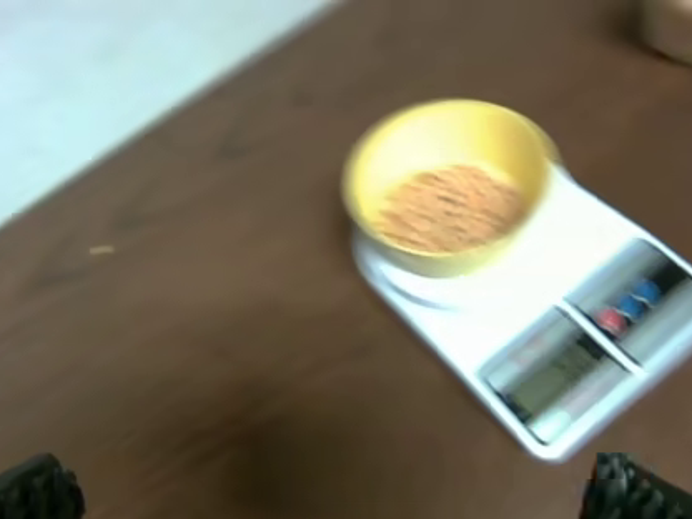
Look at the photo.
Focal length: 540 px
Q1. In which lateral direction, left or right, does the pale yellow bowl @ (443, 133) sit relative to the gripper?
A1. The pale yellow bowl @ (443, 133)? right.

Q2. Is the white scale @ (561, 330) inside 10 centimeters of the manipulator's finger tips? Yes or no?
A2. no

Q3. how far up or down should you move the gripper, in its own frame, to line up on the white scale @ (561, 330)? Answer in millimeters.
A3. Move the gripper 84 millimeters down.

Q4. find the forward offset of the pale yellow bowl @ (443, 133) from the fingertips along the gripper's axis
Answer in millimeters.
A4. About 301 millimeters.

